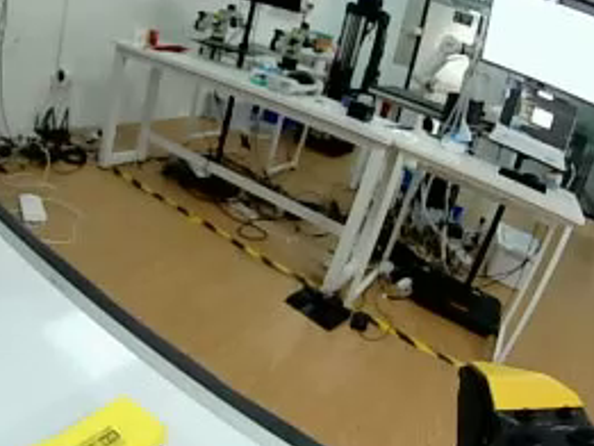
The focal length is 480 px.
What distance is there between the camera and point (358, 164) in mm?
3701

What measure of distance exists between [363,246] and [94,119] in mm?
2168

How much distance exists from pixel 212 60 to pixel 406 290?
1617 millimetres

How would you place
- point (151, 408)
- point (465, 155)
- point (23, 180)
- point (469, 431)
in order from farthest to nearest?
point (23, 180)
point (465, 155)
point (151, 408)
point (469, 431)

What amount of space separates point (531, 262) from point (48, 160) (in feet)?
9.300

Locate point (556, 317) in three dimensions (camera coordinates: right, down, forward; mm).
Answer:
(1539, 579, 2486)

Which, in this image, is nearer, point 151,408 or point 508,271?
point 151,408

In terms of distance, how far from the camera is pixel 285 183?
332.9cm

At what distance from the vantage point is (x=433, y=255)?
2.739m

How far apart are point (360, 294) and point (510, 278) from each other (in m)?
1.091

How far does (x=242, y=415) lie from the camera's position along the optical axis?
15.10 inches

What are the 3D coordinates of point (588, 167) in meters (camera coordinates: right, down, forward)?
(3.432, -0.504, 4.815)

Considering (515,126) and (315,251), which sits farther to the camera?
(315,251)

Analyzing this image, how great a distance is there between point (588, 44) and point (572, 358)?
1.489 meters

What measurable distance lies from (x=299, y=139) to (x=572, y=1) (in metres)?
3.869

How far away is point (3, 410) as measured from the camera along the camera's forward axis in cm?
29.5

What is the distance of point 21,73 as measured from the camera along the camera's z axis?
240.9cm

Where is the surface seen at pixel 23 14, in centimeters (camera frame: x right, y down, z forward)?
(-153.8, -119.2, 223.9)

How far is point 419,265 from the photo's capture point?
254.3 centimetres

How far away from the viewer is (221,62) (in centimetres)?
256.8

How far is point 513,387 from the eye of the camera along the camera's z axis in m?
0.088

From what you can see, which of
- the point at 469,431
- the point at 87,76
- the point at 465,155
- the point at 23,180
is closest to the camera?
the point at 469,431
